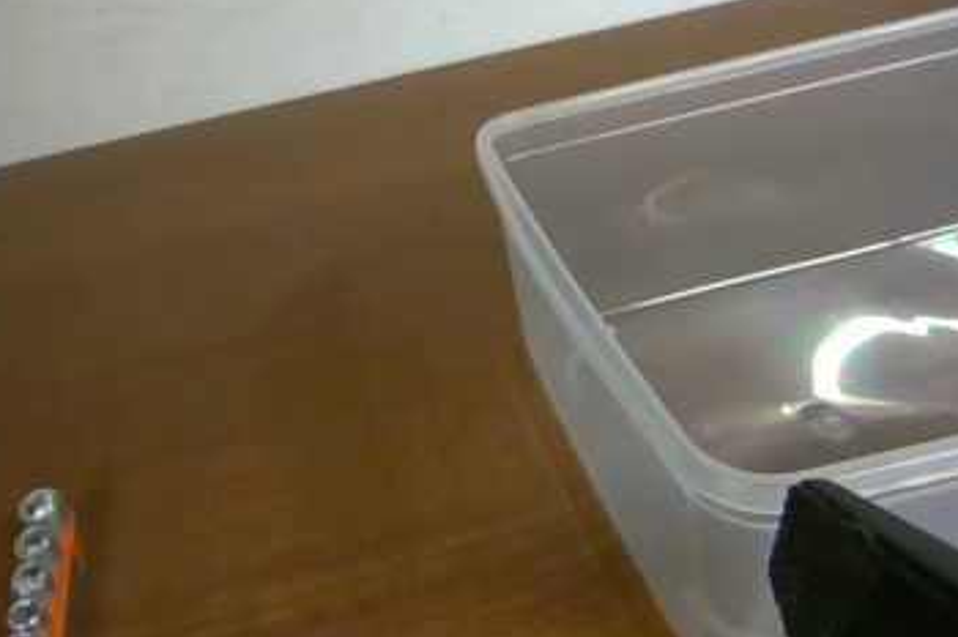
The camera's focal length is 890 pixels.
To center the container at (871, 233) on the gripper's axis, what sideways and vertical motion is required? It's 21.5 centimetres right and 9.8 centimetres down.
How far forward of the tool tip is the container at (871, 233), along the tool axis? The container at (871, 233) is 26.2 centimetres ahead.
